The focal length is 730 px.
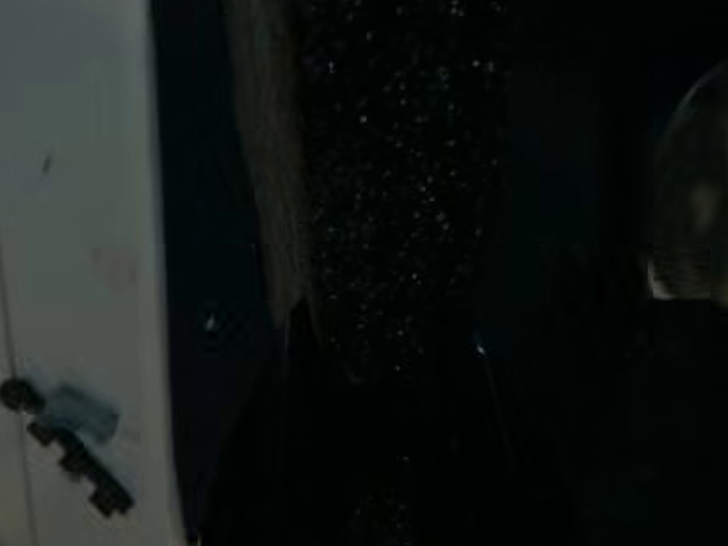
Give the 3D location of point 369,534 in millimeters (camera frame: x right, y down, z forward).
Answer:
(0, 29, 83)

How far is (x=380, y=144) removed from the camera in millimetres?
61

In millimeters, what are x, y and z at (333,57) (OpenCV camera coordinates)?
(-2, -17, 57)

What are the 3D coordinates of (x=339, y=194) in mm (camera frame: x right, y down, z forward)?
(-2, -7, 64)

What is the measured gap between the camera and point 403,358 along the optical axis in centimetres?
7.6

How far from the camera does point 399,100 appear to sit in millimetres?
59

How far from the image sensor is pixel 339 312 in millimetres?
73

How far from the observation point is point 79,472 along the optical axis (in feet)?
2.870

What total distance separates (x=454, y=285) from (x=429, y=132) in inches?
0.67

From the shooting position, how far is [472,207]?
6.7 centimetres

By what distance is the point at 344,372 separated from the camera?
0.078 meters

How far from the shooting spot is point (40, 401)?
849 mm

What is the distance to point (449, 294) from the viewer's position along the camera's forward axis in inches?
2.84
